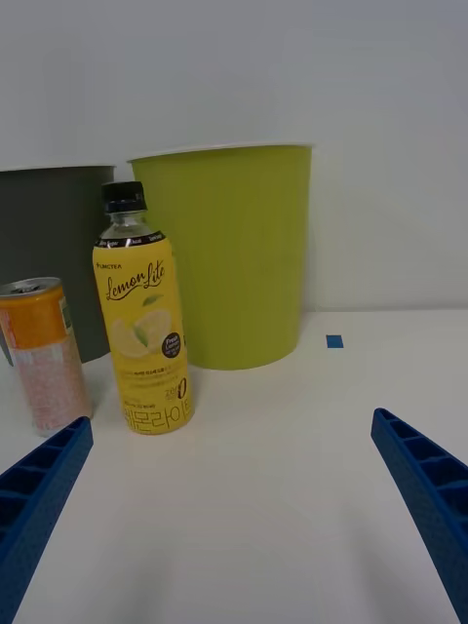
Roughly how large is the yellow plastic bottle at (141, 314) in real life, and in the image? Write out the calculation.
Actual span ≈ 20.3 cm
Edge pixels: (120, 183), (161, 432)
Span in pixels = sqrt((161 - 120)^2 + (432 - 183)^2) = 252 px
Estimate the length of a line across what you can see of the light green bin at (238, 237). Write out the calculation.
Actual span ≈ 22.8 cm
Edge pixels: (220, 147), (228, 369)
Span in pixels = sqrt((228 - 220)^2 + (369 - 147)^2) = 222 px
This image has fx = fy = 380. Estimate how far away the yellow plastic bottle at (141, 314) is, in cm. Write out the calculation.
Depth = focal length * actual span / span in pixels = 380 * 20.3 / 252 = 30.6 cm
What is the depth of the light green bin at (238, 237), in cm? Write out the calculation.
Depth = focal length * actual span / span in pixels = 380 * 22.8 / 222 = 39.0 cm
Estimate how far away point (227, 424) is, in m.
0.34
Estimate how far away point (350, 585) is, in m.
0.20
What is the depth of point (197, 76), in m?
0.48
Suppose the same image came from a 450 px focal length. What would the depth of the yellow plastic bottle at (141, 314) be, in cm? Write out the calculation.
Depth = focal length * actual span / span in pixels = 450 * 20.3 / 252 = 36.2 cm
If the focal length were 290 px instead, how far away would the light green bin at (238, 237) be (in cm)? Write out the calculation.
Depth = focal length * actual span / span in pixels = 290 * 22.8 / 222 = 29.8 cm
